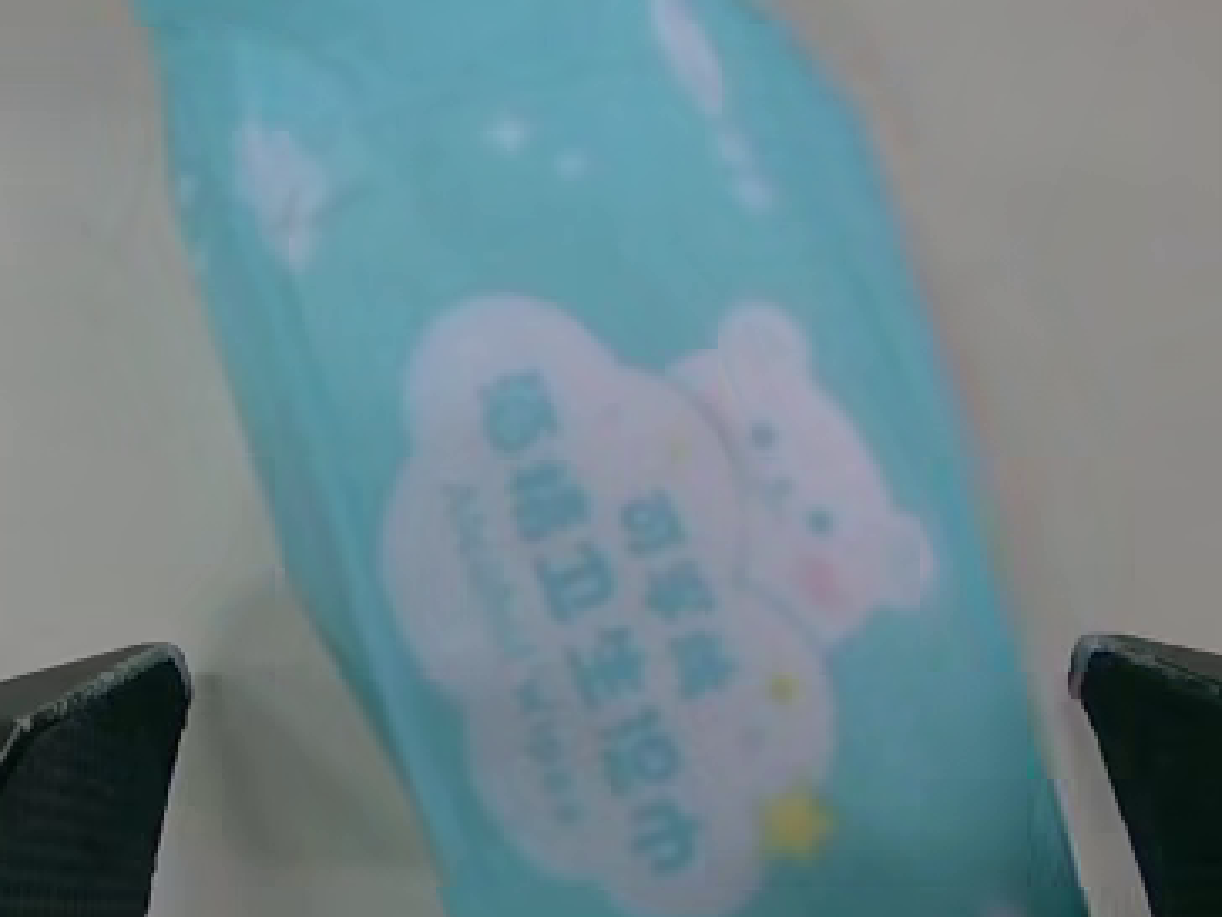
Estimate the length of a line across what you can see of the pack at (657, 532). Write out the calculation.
Real size ≈ 4.6 cm
Edges: (327, 643), (960, 432)
Size in pixels = √((960 - 327)² + (643 - 432)²) = 667 px
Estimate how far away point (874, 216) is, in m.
0.09
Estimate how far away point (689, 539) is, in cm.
8.1
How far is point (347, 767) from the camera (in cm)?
10.3
